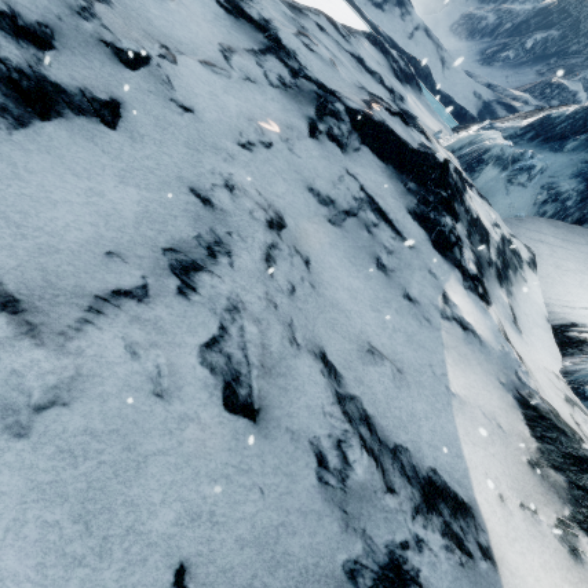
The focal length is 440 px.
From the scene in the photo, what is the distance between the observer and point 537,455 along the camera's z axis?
7440 millimetres

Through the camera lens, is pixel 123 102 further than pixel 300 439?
Yes

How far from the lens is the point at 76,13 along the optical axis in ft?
19.5

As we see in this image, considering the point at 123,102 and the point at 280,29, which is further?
the point at 280,29

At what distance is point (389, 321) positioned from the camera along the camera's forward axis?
7.53 metres

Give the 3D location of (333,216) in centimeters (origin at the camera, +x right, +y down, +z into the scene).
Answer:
(71, -140, 833)

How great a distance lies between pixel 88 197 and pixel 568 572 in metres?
7.48

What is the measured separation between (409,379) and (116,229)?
464 cm

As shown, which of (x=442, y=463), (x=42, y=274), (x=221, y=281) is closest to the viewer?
(x=42, y=274)

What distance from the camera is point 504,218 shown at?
1854 cm

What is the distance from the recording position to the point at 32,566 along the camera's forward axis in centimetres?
243

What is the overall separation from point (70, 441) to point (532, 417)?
7983 mm

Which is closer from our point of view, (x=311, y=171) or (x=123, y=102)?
(x=123, y=102)

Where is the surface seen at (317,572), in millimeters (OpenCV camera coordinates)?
(181, 2256, 3441)

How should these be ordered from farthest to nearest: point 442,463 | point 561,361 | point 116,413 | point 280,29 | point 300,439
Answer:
1. point 561,361
2. point 280,29
3. point 442,463
4. point 300,439
5. point 116,413

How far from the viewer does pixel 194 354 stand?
13.3ft

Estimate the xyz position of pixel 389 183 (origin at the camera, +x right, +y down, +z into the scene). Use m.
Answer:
(2.16, -2.52, 10.59)

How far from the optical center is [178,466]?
3.35m

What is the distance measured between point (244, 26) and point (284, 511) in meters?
10.9

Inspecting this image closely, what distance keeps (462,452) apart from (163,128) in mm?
6215

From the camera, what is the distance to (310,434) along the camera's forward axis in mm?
4335

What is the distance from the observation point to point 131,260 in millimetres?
4397

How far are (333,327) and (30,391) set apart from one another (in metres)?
4.04
